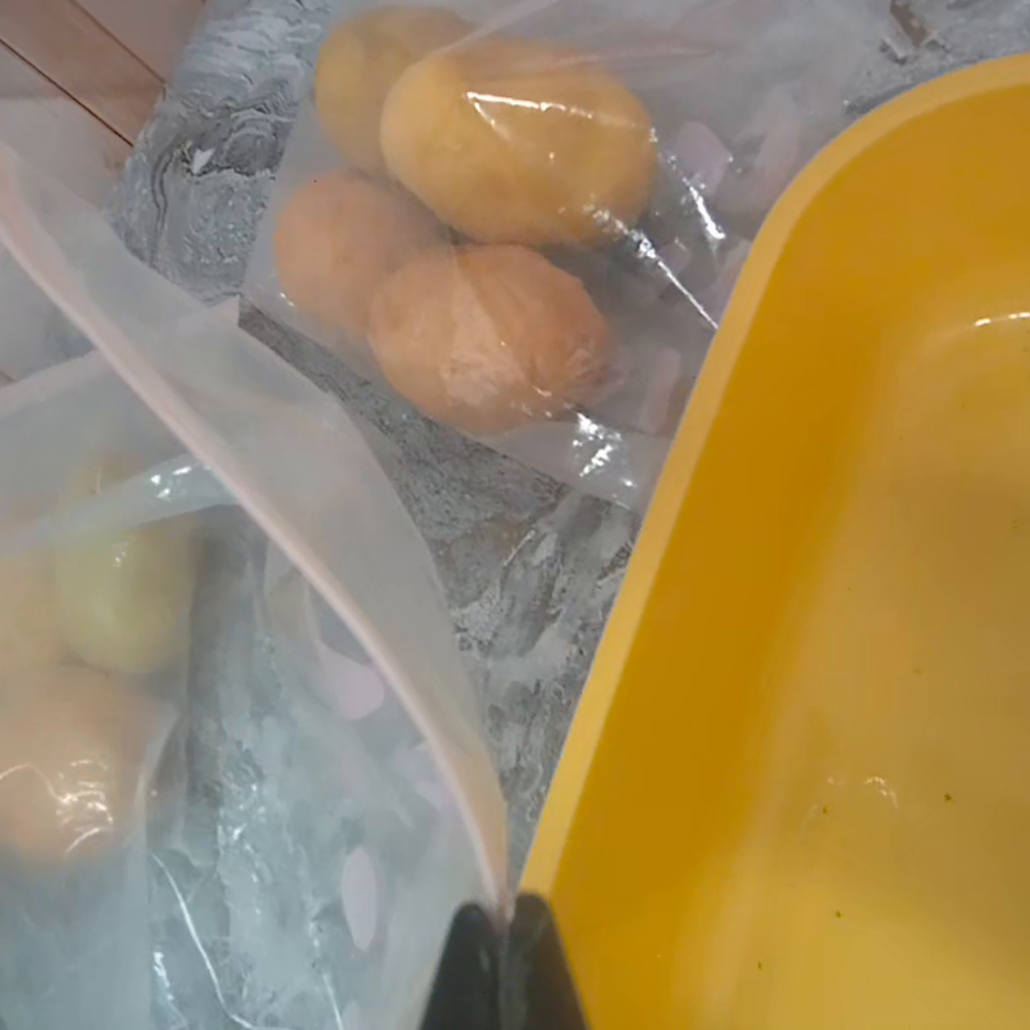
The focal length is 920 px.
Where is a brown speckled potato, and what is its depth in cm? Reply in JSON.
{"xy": [482, 325], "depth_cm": 29.5}
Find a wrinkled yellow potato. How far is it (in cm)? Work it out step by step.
Pixel: (519, 143)
Edge pixels: (381, 133), (657, 150)
Size in the image = √((657 − 381)² + (150 − 133)²) = 277 px
Physical size ≈ 9.2 cm
Distance = focal length × physical size ÷ size in the image = 920 × 9.2 ÷ 277 = 30.6 cm
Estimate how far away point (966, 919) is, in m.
0.20
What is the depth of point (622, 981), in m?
0.20
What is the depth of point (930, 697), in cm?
22.1
